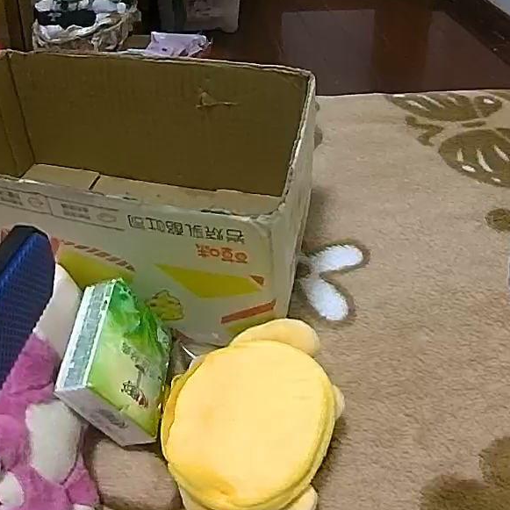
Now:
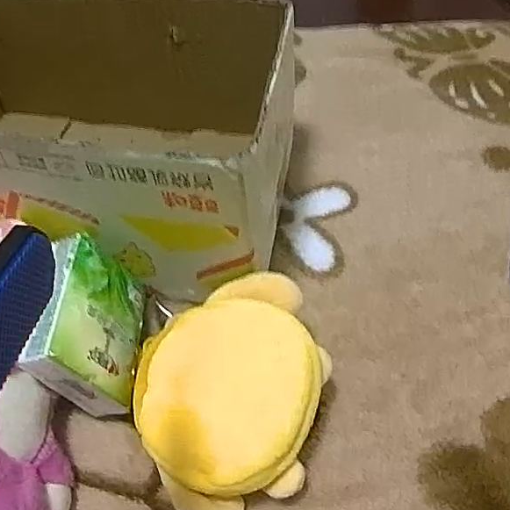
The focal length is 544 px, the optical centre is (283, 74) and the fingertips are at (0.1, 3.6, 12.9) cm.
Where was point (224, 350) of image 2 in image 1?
[247, 386]
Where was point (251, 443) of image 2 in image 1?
[270, 467]
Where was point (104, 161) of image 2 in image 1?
[145, 214]
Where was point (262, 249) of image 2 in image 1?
[281, 299]
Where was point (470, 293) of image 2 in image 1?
[473, 342]
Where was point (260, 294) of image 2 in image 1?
[281, 337]
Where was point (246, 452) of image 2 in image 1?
[265, 475]
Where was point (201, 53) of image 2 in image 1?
[229, 119]
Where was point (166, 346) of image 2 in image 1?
[193, 382]
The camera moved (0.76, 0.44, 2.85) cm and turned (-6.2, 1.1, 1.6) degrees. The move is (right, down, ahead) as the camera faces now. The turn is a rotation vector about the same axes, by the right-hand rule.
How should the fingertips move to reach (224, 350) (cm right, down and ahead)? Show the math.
Match in image 1: (247, 386)
Lens distortion: too large to triangulate
Depth by eye ≈ 19.8 cm
Right of the camera ≈ -2.4 cm
Down from the camera ≈ 11.1 cm
From the fingertips = (right, down, depth) − fingertips = (-2.4, 11.1, 19.8) − (0.1, 3.6, 12.9) = (-2.5, 7.5, 6.9) cm
Would the fingertips close on that exact spot? no
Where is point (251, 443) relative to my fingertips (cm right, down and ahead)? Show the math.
Match in image 1: (270, 467)
Lens distortion: too large to triangulate
Depth by eye ≈ 16.8 cm
Right of the camera ≈ -1.2 cm
Down from the camera ≈ 13.8 cm
From the fingertips = (right, down, depth) − fingertips = (-1.2, 13.8, 16.8) − (0.1, 3.6, 12.9) = (-1.3, 10.2, 3.9) cm
Would the fingertips close on that exact spot? no
